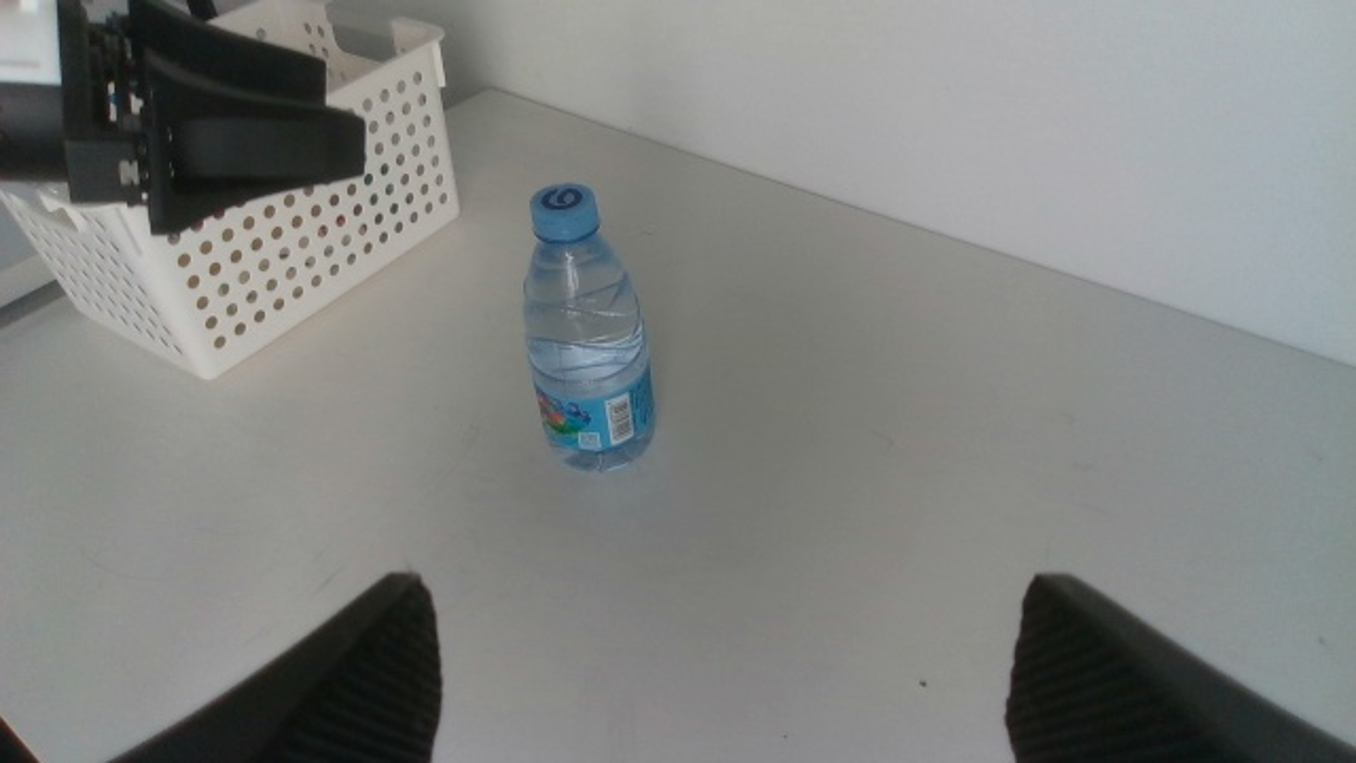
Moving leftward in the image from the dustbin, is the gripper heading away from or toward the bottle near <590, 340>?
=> Away from.
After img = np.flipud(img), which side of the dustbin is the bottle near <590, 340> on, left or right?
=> Right.
